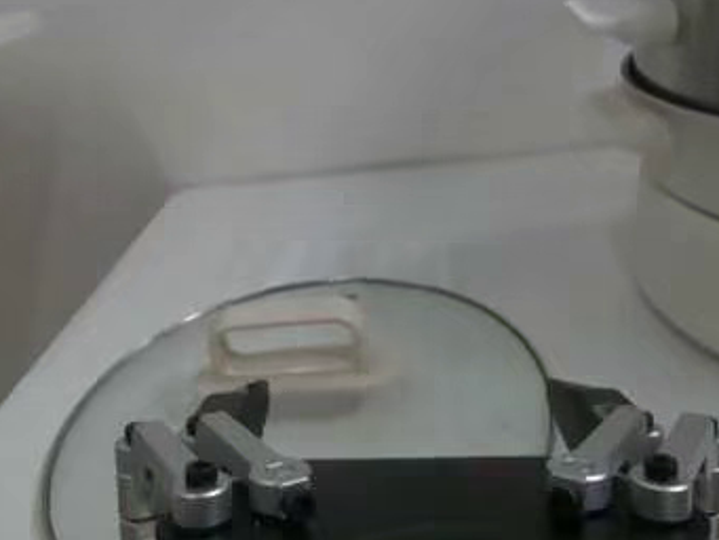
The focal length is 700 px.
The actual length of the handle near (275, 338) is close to 8 cm.
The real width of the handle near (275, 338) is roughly 4 cm.
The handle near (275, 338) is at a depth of 39 cm.
